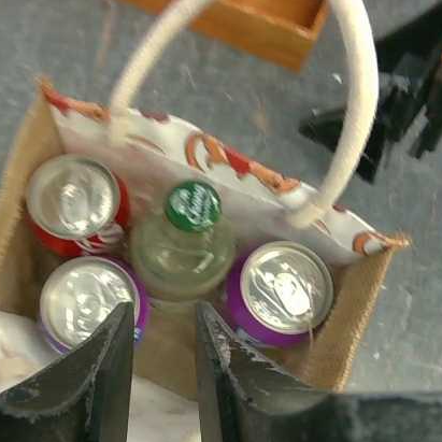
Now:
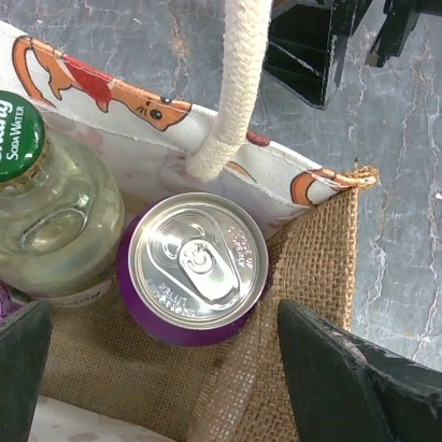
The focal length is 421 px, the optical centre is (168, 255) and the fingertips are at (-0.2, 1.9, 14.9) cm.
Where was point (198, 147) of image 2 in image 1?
[297, 208]
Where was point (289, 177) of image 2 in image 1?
[353, 234]
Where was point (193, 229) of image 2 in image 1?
[284, 266]
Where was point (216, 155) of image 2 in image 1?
[309, 214]
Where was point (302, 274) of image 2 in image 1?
[349, 304]
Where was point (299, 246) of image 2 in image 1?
[355, 285]
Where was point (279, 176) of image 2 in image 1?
[346, 232]
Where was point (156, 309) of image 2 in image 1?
[256, 315]
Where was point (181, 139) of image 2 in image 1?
[286, 201]
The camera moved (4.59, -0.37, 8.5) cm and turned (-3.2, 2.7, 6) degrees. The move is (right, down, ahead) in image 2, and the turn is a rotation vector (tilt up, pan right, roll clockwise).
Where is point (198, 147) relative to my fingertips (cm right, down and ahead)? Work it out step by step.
Same point in image 1: (297, 208)
Lens distortion: small
With the camera's turn undone = (297, 208) rotated by (3.2, -2.7, -6) degrees = (270, 173)
Disparity in x = 270 − 198 = 72 px
Pixels from centre = 270 − 168 = 102 px
Depth = (focal length × move right − pixels from centre × move ahead) ÷ disparity = (421 × 4.59 − 102 × 8.5) ÷ 72 = (1932.39 − 867) ÷ 72 = 1065.39 ÷ 72 = 14.8 cm
Right of the camera = (x − centre x) × depth ÷ focal length = (198 − 168) × 14.8 ÷ 421 = 1.1 cm
Down from the camera = (y − centre y) × depth ÷ focal length = (147 − 255) × 14.8 ÷ 421 = -3.8 cm
From the fingertips = (right, down, depth) − fingertips = (1.1, -3.8, 14.8) − (-0.2, 1.9, 14.9) = (1.3, -5.7, -0.1) cm
Between the fingers? no
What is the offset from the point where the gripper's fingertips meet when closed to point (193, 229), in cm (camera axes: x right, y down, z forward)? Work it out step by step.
Same point in image 1: (284, 266)
Lens distortion: small
With the camera's turn undone = (284, 266) rotated by (3.2, -2.7, -6) degrees = (262, 232)
Disparity in x = 262 − 193 = 69 px
Pixels from centre = 262 − 168 = 94 px
Depth = (focal length × move right − pixels from centre × move ahead) ÷ disparity = (421 × 4.59 − 94 × 8.5) ÷ 69 = (1932.39 − 799) ÷ 69 = 1133.39 ÷ 69 = 16.4 cm
Right of the camera = (x − centre x) × depth ÷ focal length = (193 − 168) × 16.4 ÷ 421 = 1.0 cm
Down from the camera = (y − centre y) × depth ÷ focal length = (229 − 255) × 16.4 ÷ 421 = -1.0 cm
From the fingertips = (right, down, depth) − fingertips = (1.0, -1.0, 16.4) − (-0.2, 1.9, 14.9) = (1.2, -2.9, 1.5) cm
Between the fingers? no
